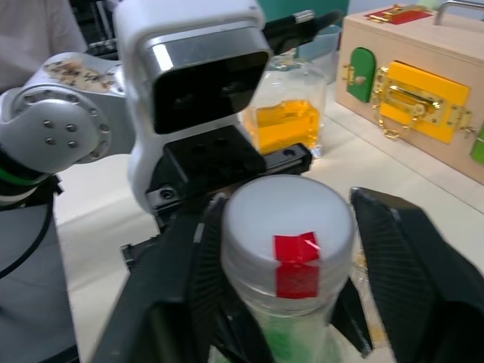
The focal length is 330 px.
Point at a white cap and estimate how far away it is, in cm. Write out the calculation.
Pixel: (275, 205)
Edge pixels: (281, 308), (293, 175)
Apparent span = sqrt((293 - 281)**2 + (308 - 175)**2) = 134 px
Actual span ~ 4.0 cm
Depth = focal length * actual span / apparent span = 330 * 4.0 / 134 = 9.9 cm
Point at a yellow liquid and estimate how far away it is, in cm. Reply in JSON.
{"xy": [286, 124], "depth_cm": 38.0}
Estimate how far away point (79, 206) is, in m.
0.367
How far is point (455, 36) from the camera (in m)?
0.383
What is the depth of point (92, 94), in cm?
18.2
